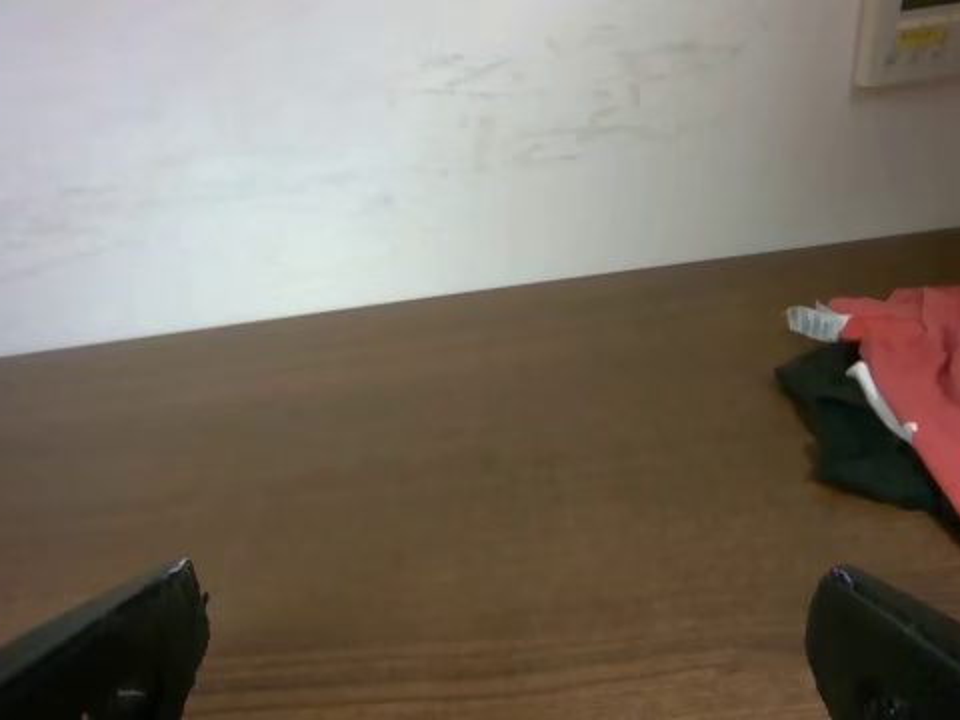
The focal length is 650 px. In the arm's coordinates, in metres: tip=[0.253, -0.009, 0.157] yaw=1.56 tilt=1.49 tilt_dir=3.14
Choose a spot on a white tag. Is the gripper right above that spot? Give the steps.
White tag: at (813, 321)
Going straight down, the gripper lands: below the picture
Offset right in the picture: about 0.197 m
Offset up in the picture: about 0.347 m
Picture right, in the arm's axes = (cos(yaw), sin(yaw)) = (cos(1.56), sin(1.56)) = (0.011, 1.000)
Picture up, in the arm's axes = (-sin(yaw), cos(yaw)) = (-1.000, 0.011)
Move = offset right * picture right + offset up * picture up = 0.197 * (0.011, 1.000) + 0.347 * (-1.000, 0.011) = (-0.345, 0.201) m
Goal = tip + move = (0.253, -0.009) + (-0.345, 0.201) = (-0.092, 0.192) m
Length of the move = sqrt((-0.345)^2 + 0.201^2) = 0.399 m
Lined up (within 0.02 m)? 0.399 >= 0.02, so no
